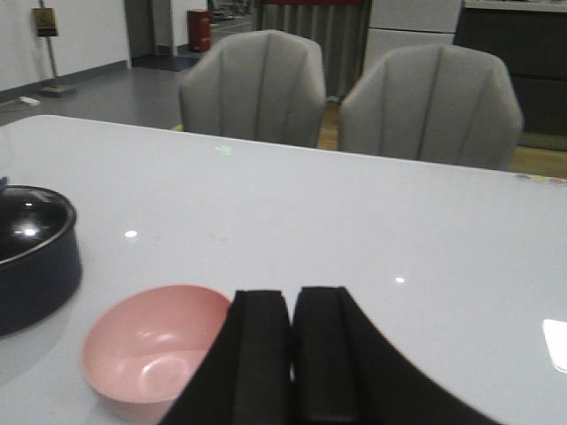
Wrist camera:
1. depth of the bowl seen at (156, 350)
around 412 millimeters
2. For this image, determine the depth of the surface at (454, 202).
around 731 millimeters
3. I want to know how far the surface at (266, 95) is from the bowl seen at (156, 350).
around 1128 millimeters
4. Please tell me whether the surface at (266, 95) or the surface at (271, 398) is farther from the camera.
the surface at (266, 95)
5. Range to the surface at (179, 194)?
around 732 millimeters
